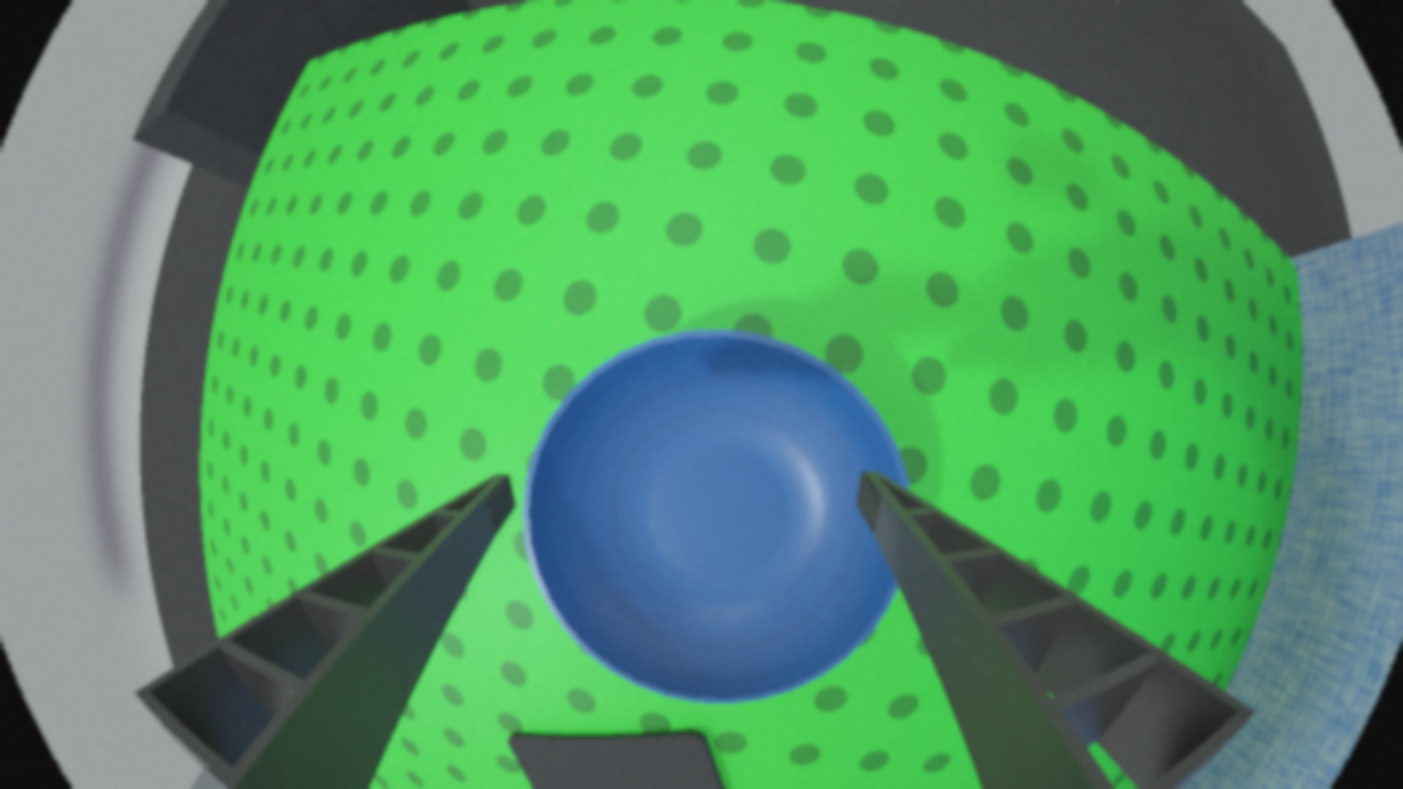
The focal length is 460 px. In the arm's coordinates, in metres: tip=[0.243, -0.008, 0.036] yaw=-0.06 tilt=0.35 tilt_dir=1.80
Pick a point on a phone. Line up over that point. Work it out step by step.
Phone: at (617, 761)
Going straight down, the gripper lands at: (713, 456)
Offset right in the picture ≈ -0.062 m
Offset up in the picture ≈ -0.200 m
Picture right, in the arm's axes = (cos(yaw), sin(yaw)) = (cos(-0.06), sin(-0.06)) = (0.998, -0.060)
Picture up, in the arm's axes = (-sin(yaw), cos(yaw)) = (0.060, 0.998)
Move = offset right * picture right + offset up * picture up = -0.062 * (0.998, -0.060) + (-0.200) * (0.060, 0.998) = (-0.074, -0.196) m
Goal = tip + move = (0.243, -0.008) + (-0.074, -0.196) = (0.169, -0.204) m
Distance to move = sqrt((-0.074)^2 + (-0.196)^2) = 0.210 m
Lined up to begin with (within 0.02 m)? 0.210 >= 0.02, so no
